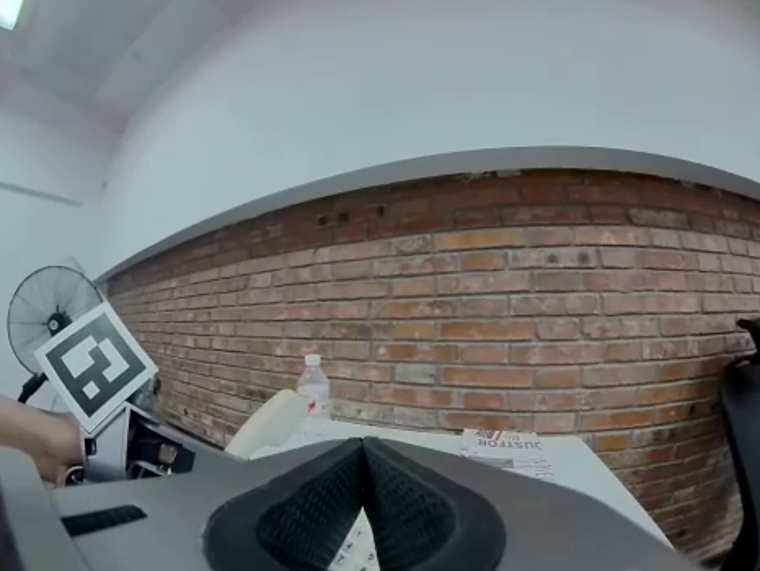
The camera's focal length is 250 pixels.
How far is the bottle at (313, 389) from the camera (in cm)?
52.9
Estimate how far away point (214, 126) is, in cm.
80.8
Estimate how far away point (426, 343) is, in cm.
63.3
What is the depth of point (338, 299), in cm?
73.1
